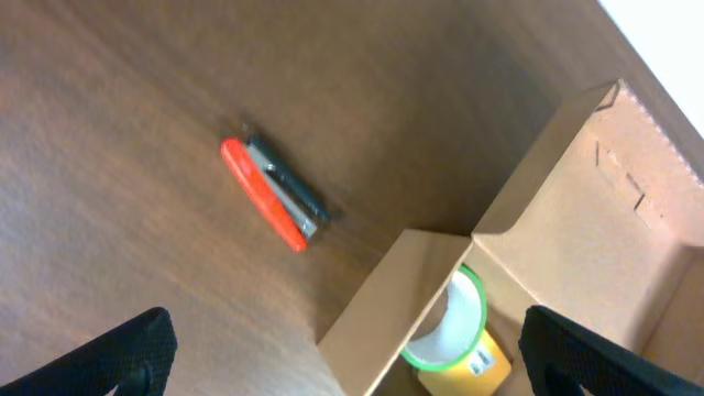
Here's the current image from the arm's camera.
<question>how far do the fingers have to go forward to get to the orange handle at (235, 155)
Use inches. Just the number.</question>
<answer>7.3</answer>
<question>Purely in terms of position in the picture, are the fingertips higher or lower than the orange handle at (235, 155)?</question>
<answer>lower</answer>
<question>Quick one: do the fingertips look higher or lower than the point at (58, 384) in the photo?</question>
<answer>higher</answer>
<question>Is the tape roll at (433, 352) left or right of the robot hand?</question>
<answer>right</answer>
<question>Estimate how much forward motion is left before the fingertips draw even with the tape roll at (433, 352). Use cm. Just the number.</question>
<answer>14.9</answer>
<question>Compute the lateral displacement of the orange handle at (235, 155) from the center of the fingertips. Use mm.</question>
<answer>left 88</answer>
